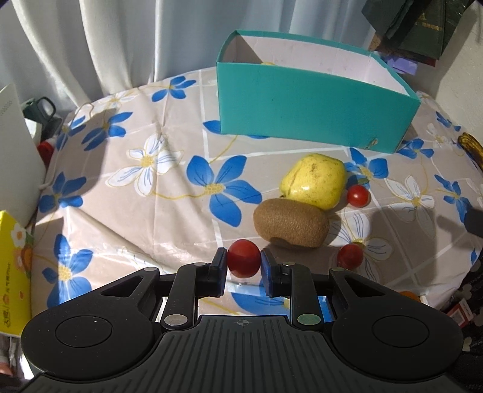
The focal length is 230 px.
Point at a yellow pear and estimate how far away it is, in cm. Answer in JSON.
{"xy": [314, 180], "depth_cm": 20.4}
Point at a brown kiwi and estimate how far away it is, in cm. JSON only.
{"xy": [291, 223], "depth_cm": 19.0}
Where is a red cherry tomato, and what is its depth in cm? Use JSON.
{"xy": [243, 262], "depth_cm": 13.4}
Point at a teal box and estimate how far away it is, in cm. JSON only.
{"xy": [311, 112], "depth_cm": 27.0}
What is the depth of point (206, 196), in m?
0.254
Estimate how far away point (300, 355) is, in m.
0.046
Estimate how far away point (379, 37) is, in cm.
36.2
